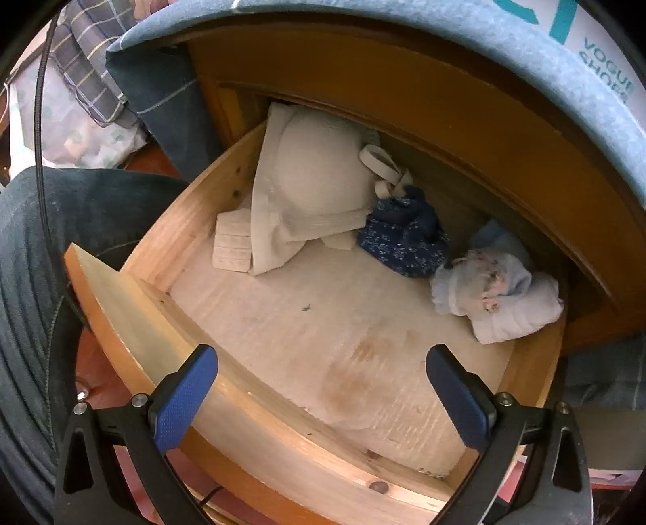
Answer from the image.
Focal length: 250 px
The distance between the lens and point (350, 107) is 129 mm.
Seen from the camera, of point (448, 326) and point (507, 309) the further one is point (448, 326).
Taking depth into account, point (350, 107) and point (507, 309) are 192 mm apart.
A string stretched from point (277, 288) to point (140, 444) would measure 178 mm.
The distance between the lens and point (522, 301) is 152 mm.
